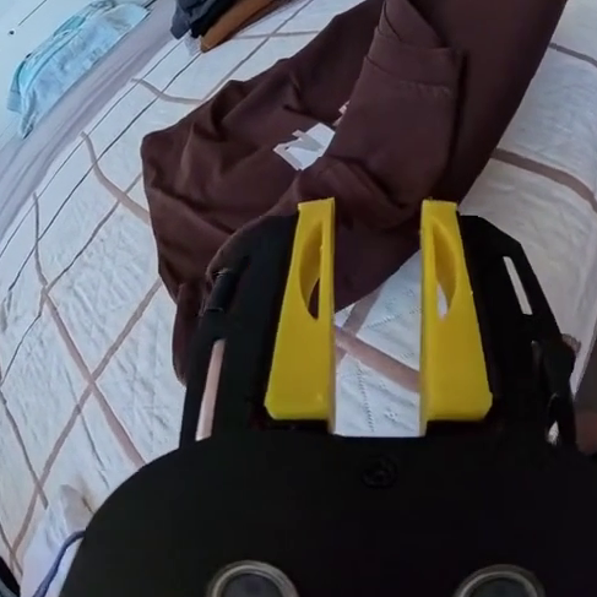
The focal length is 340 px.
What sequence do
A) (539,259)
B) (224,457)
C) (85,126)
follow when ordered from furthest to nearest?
(85,126) → (539,259) → (224,457)

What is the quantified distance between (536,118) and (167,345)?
373mm

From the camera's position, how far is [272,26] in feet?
1.601

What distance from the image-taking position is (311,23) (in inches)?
16.98

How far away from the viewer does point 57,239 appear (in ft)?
1.628

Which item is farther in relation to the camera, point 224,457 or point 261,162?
point 261,162

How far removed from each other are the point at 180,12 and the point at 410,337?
72.8 cm

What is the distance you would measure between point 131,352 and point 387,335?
0.238 metres

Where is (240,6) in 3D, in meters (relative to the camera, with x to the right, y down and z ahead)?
(-0.138, -0.535, 0.495)

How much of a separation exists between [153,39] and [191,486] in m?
1.205

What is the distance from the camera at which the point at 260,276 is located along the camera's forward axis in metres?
0.094

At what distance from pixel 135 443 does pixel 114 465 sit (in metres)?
0.038

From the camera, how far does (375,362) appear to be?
215 mm

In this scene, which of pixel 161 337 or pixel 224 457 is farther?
pixel 161 337

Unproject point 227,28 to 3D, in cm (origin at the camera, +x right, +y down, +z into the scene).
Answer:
(-16.3, -50.2, 52.4)

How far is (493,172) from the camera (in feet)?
0.710

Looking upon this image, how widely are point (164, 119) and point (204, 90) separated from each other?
82mm

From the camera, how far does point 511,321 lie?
0.073 metres

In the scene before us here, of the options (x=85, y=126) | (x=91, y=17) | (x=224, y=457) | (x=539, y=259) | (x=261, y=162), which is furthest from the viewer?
(x=91, y=17)

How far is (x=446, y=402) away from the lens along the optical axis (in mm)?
66

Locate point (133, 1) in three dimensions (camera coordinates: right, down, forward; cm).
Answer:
(-104.3, -154.3, 134.5)

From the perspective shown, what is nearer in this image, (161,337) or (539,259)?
(539,259)

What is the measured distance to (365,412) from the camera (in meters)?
0.208
